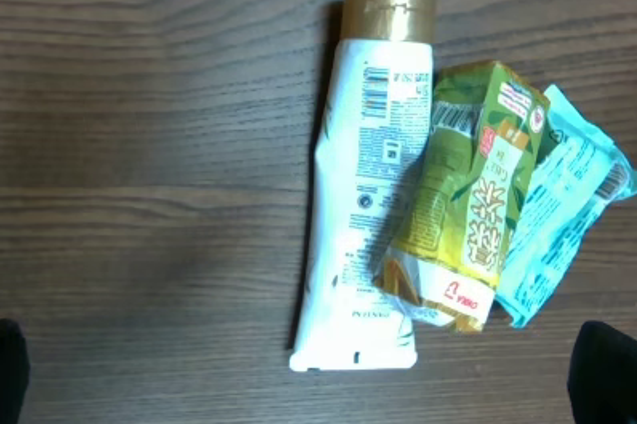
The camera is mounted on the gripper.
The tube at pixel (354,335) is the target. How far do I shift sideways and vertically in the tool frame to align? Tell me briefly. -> Move the gripper 3.6 cm right and 13.7 cm down.
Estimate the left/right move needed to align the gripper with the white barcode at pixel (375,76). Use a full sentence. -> The sideways correction needed to align the end effector with the white barcode at pixel (375,76) is 4.3 cm right.
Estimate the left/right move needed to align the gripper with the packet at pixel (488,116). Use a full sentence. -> The sideways correction needed to align the end effector with the packet at pixel (488,116) is 9.9 cm right.
